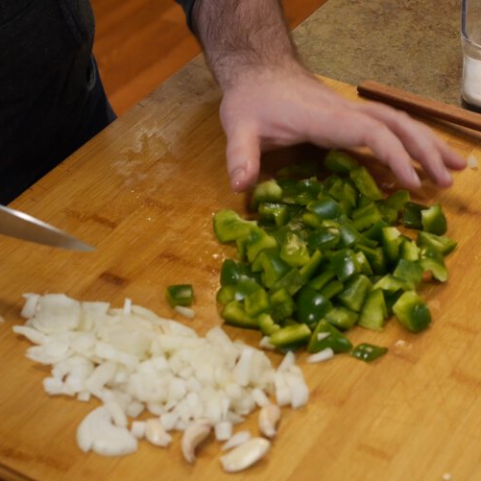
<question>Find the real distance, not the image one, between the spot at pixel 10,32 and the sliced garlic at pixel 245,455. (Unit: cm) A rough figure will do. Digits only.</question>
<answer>38</answer>
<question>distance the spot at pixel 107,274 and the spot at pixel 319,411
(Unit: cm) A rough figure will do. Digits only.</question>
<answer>19</answer>
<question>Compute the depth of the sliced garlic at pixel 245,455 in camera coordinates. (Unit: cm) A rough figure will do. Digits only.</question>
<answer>93</answer>
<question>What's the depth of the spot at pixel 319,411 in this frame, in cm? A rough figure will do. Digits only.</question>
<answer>96</answer>
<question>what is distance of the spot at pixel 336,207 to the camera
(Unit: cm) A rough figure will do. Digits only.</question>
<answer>108</answer>
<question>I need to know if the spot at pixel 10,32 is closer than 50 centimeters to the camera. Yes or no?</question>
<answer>no</answer>
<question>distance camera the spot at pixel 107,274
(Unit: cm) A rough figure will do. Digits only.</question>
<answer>106</answer>
